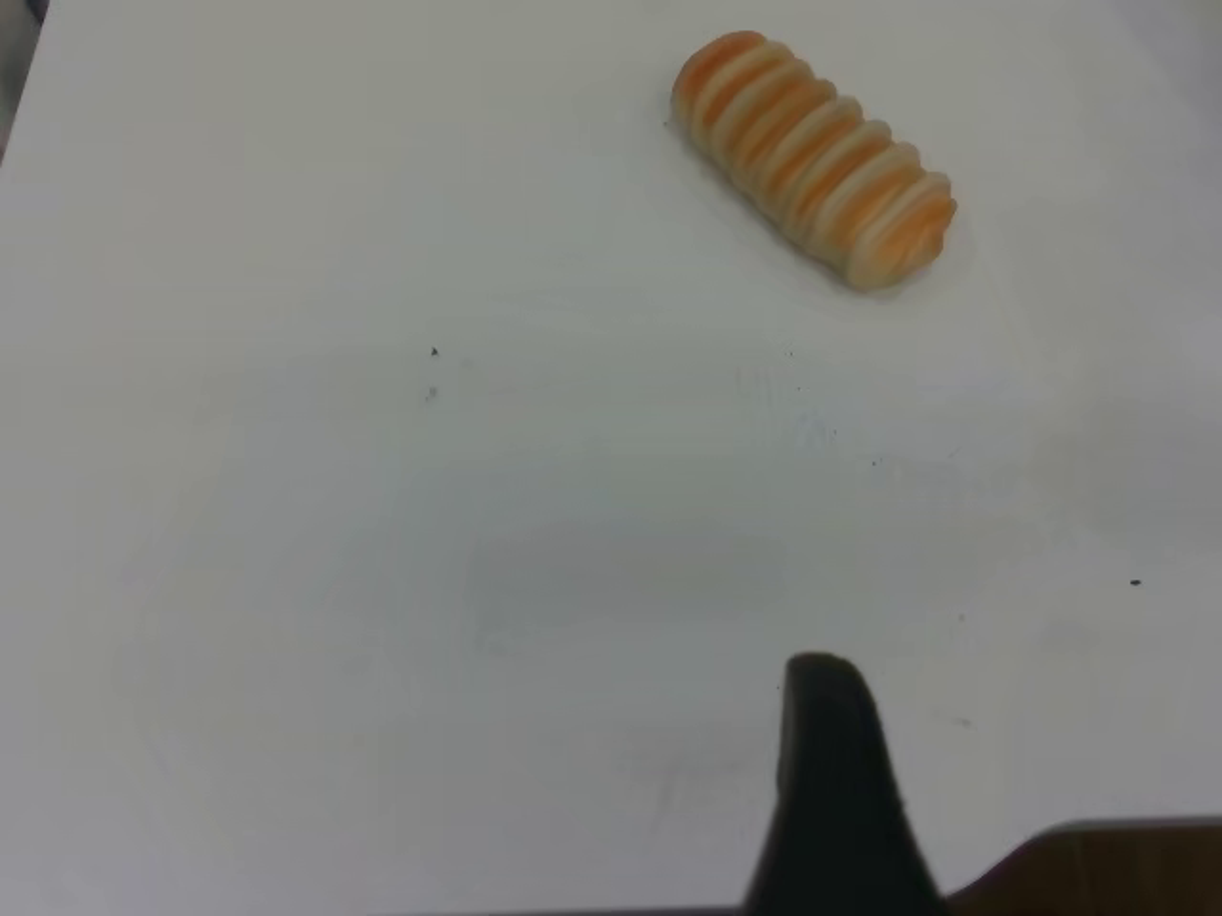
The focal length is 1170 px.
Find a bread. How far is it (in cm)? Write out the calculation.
Location: (816, 159)
Edges: (686, 62), (932, 260)
Apparent size = √((932 - 686)² + (260 - 62)²) = 316 px
Real size ≈ 14.7 cm
Distance from the camera = focal length · real size / apparent size = 1170 · 14.7 / 316 = 54.4 cm
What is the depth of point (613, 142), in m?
0.55
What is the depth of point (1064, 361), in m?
0.50
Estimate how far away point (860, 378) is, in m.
0.49
